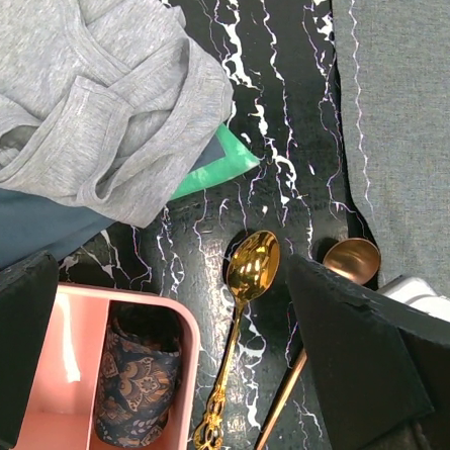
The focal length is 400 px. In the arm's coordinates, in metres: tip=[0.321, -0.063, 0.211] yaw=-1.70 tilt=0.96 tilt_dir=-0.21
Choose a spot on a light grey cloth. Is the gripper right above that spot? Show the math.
Light grey cloth: at (418, 53)
Going straight down, the gripper lands at: (149, 253)
Gap right in the picture ~ 0.263 m
Gap up in the picture ~ 0.202 m
Picture right, in the arm's axes = (cos(yaw), sin(yaw)) = (cos(-1.70), sin(-1.70)) = (-0.129, -0.992)
Picture up, in the arm's axes = (-sin(yaw), cos(yaw)) = (0.992, -0.129)
Move = gap right * picture right + gap up * picture up = 0.263 * (-0.129, -0.992) + 0.202 * (0.992, -0.129) = (0.166, -0.287) m
Target = tip + move = (0.321, -0.063) + (0.166, -0.287) = (0.487, -0.350) m
Distance to move = sqrt(0.166**2 + (-0.287)**2) = 0.332 m
Lined up (within 0.02 m)? 0.332 >= 0.02, so no
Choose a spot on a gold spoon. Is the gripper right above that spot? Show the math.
Gold spoon: at (256, 258)
Going straight down, the gripper lands at: (149, 253)
Gap right in the picture ~ 0.087 m
Gap up in the picture ~ -0.003 m
Picture right, in the arm's axes = (cos(yaw), sin(yaw)) = (cos(-1.70), sin(-1.70)) = (-0.129, -0.992)
Picture up, in the arm's axes = (-sin(yaw), cos(yaw)) = (0.992, -0.129)
Move = gap right * picture right + gap up * picture up = 0.087 * (-0.129, -0.992) + (-0.003) * (0.992, -0.129) = (-0.014, -0.086) m
Target = tip + move = (0.321, -0.063) + (-0.014, -0.086) = (0.307, -0.149) m
Distance to move = sqrt((-0.014)**2 + (-0.086)**2) = 0.087 m
Lined up (within 0.02 m)? 0.087 >= 0.02, so no
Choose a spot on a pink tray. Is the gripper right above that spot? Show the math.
Pink tray: at (59, 422)
Going straight down, the gripper lands at: (149, 253)
Gap right in the picture ~ -0.071 m
Gap up in the picture ~ -0.137 m
Picture right, in the arm's axes = (cos(yaw), sin(yaw)) = (cos(-1.70), sin(-1.70)) = (-0.129, -0.992)
Picture up, in the arm's axes = (-sin(yaw), cos(yaw)) = (0.992, -0.129)
Move = gap right * picture right + gap up * picture up = -0.071 * (-0.129, -0.992) + (-0.137) * (0.992, -0.129) = (-0.127, 0.088) m
Target = tip + move = (0.321, -0.063) + (-0.127, 0.088) = (0.194, 0.025) m
Distance to move = sqrt((-0.127)**2 + 0.088**2) = 0.155 m
Lined up (within 0.02 m)? 0.155 >= 0.02, so no
